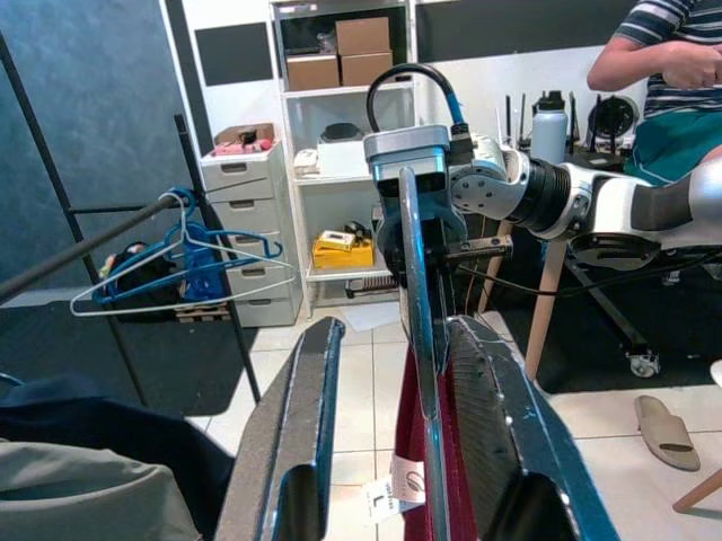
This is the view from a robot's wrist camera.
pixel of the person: (x=665, y=68)
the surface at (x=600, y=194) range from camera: 388 mm.
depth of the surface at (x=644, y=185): 376 mm.
